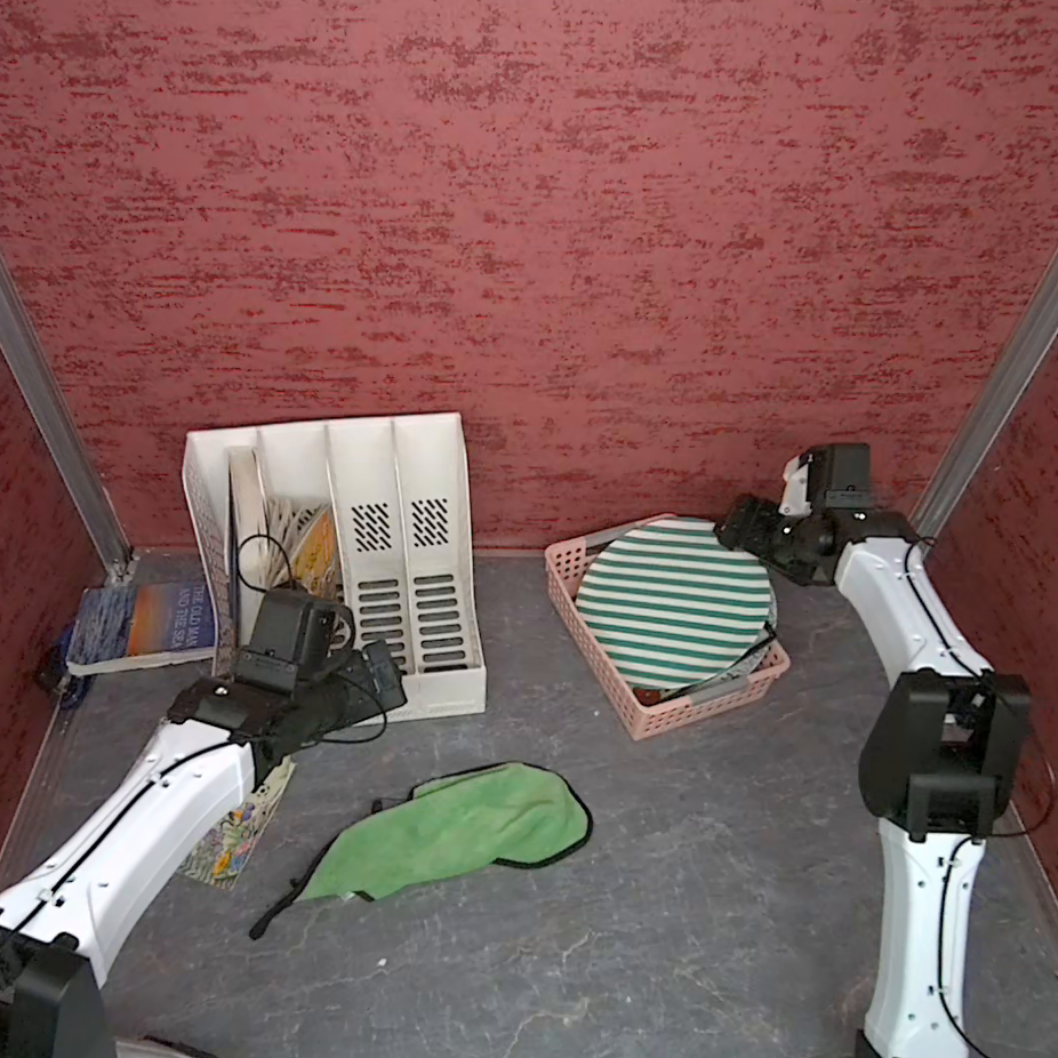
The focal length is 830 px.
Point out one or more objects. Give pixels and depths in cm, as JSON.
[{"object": "blue book", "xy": [104, 615], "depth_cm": 113.4}]
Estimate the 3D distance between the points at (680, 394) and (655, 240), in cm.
21.0
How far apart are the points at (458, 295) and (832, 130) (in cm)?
41.0
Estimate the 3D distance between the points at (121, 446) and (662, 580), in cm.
75.6
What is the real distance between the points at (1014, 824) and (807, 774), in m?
0.27
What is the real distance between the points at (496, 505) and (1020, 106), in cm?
72.4
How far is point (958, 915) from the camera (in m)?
0.65
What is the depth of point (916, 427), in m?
1.10
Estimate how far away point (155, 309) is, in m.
0.96
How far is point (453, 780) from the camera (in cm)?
98.2
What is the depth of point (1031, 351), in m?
0.99
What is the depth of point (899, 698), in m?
0.64
